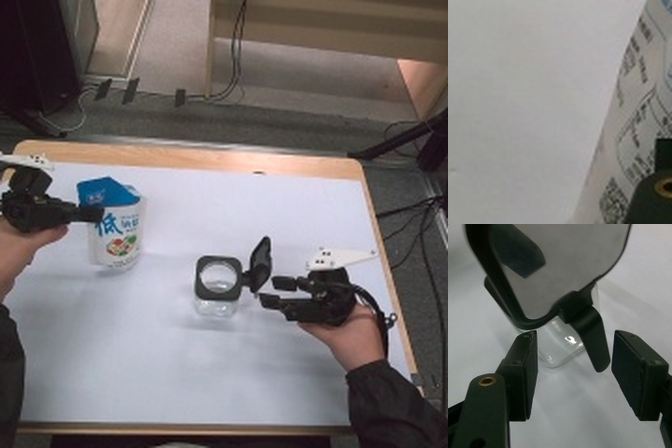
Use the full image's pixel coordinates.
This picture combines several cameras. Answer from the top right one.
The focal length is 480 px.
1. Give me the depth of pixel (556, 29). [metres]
0.282 m
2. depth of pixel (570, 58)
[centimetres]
27.4 cm
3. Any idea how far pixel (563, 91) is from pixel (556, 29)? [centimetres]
4.2 cm
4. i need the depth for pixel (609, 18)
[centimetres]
29.5 cm
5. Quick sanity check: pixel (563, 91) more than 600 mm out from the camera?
no
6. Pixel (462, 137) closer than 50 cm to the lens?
yes
